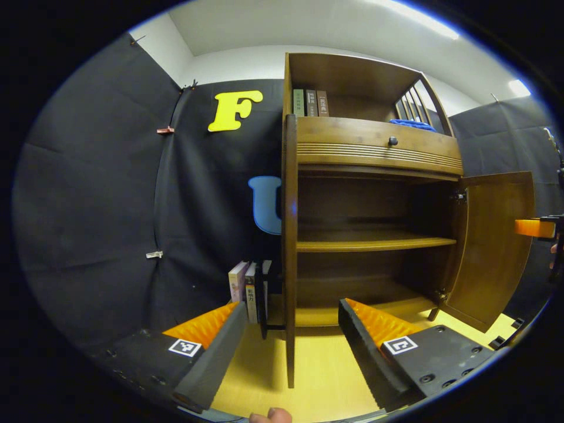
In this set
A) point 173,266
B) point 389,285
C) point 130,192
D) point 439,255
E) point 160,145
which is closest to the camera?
point 439,255

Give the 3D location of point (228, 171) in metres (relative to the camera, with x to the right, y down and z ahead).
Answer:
(-0.255, -0.215, 0.855)

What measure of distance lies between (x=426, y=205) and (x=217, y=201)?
928 millimetres

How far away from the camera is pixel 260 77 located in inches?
35.09

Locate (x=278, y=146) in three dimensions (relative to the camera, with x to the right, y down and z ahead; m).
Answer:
(-0.018, -0.349, 0.842)

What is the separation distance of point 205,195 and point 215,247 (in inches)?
11.39

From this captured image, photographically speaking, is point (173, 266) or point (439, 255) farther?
point (173, 266)

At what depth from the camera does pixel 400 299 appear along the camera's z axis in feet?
1.774

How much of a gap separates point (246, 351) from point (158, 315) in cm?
60.6

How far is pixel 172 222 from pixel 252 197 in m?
0.445

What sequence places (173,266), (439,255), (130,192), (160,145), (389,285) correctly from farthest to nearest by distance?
(173,266)
(160,145)
(389,285)
(130,192)
(439,255)

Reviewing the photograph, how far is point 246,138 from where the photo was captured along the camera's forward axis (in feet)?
2.777

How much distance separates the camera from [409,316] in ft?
1.635

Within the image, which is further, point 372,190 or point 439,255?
point 372,190

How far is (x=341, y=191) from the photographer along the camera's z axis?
75.5 cm

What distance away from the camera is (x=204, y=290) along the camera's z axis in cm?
88.3

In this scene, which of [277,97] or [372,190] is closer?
[372,190]

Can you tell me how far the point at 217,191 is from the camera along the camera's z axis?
0.861 meters

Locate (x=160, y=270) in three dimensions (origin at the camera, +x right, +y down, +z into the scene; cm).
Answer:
(-63.7, 34.2, 78.1)

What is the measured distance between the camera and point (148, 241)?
0.723 meters

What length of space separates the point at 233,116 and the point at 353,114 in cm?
61.6

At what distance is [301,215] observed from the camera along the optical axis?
0.776 metres

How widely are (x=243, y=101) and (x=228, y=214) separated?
694 millimetres
